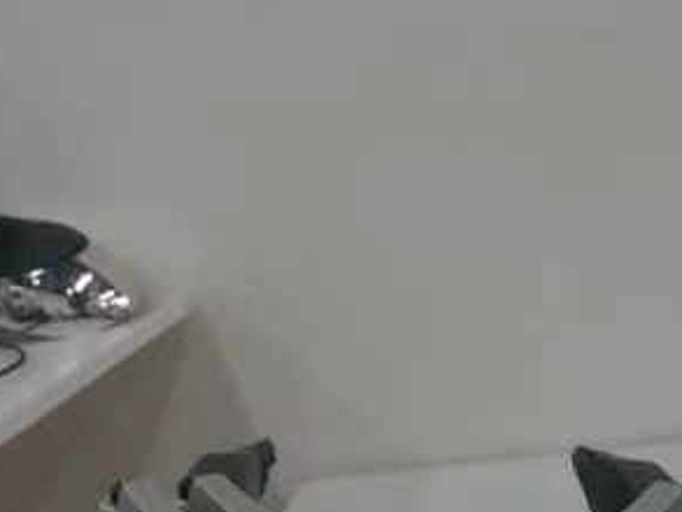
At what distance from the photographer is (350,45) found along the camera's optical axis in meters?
0.700

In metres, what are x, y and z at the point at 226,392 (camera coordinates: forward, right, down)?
(0.798, -0.116, 0.141)

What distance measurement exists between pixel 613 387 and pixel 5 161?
0.646 metres

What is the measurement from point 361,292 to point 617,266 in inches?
9.44

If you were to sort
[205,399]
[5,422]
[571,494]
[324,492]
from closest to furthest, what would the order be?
1. [5,422]
2. [571,494]
3. [324,492]
4. [205,399]

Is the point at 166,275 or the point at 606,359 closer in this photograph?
the point at 606,359

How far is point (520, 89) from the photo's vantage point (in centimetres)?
66.9

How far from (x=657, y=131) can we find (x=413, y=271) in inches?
9.90

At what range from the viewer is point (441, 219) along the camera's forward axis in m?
0.708

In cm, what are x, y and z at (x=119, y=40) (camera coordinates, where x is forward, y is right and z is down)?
(75.5, -21.1, -20.6)

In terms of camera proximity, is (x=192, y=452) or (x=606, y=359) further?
(x=192, y=452)

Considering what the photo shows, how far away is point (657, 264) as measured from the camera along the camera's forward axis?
2.185ft

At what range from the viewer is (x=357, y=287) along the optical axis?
741 mm

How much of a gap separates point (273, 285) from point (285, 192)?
0.093m

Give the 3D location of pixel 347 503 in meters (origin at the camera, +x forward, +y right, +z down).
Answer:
(0.708, 0.008, 0.230)

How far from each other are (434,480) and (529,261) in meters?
0.224

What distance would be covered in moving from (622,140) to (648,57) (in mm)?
73

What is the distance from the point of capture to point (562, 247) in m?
0.684

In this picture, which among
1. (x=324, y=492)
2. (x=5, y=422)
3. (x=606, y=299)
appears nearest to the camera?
(x=5, y=422)

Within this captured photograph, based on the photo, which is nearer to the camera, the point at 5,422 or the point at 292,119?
the point at 5,422

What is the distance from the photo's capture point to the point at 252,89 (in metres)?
0.730

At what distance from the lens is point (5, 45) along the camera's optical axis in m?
0.786

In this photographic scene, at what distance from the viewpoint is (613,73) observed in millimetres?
647
